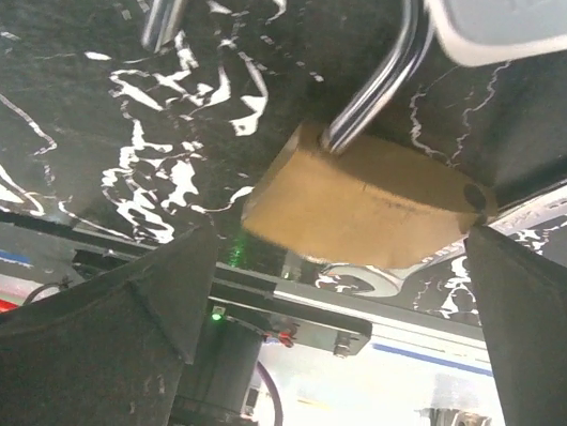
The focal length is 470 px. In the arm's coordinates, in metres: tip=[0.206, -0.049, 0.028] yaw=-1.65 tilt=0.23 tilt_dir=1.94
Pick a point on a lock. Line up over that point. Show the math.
Lock: at (361, 203)
Spot straight below the gripper: (341, 233)
Offset right in the image ~ 0.006 m
Offset up in the image ~ 0.018 m
Image right, in the arm's axes = (cos(yaw), sin(yaw)) = (cos(-1.65), sin(-1.65)) = (-0.079, -0.997)
Image up, in the arm's axes = (-sin(yaw), cos(yaw)) = (0.997, -0.079)
Move = offset right * image right + offset up * image up = 0.006 * (-0.079, -0.997) + 0.018 * (0.997, -0.079) = (0.017, -0.007) m
New position = tip + move = (0.206, -0.049) + (0.017, -0.007) = (0.223, -0.056) m
Distance to move = sqrt(0.017**2 + (-0.007)**2) = 0.018 m
Lined up already (within 0.02 m)? 0.018 < 0.02, so yes
